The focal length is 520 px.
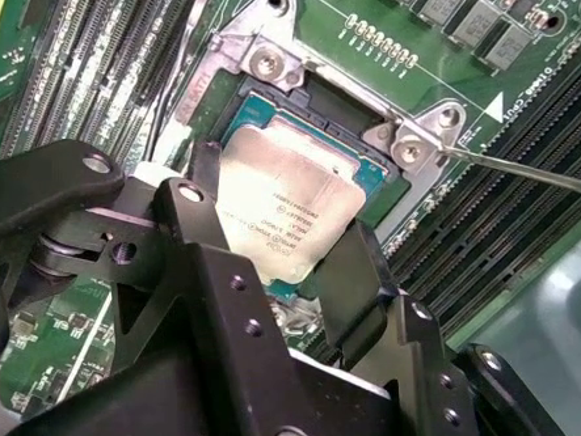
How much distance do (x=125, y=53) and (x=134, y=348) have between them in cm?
7.9

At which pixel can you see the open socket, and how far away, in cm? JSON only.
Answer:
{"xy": [333, 136], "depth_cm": 14.8}

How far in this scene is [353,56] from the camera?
14.0 centimetres

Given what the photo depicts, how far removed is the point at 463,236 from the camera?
0.541 feet

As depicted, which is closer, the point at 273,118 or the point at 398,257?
the point at 273,118

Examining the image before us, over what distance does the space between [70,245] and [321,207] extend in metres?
0.08

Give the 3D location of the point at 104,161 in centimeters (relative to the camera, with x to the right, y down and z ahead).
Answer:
(-3.9, -1.2, 10.7)

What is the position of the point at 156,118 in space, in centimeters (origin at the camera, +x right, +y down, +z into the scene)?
(-3.8, -2.8, 14.4)

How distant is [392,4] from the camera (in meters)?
0.14

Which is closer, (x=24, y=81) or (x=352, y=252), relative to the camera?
(x=24, y=81)

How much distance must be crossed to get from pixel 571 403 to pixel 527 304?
37mm

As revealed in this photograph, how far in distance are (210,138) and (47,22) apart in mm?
51

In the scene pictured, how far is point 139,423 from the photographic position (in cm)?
6.2

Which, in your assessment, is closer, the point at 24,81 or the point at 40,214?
the point at 40,214

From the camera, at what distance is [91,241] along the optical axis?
0.10 m

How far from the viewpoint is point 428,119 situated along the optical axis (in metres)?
0.15

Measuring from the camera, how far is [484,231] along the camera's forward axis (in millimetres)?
166

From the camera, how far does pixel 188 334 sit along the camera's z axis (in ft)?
0.29

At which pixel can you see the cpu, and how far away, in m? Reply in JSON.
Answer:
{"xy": [286, 212], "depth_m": 0.155}
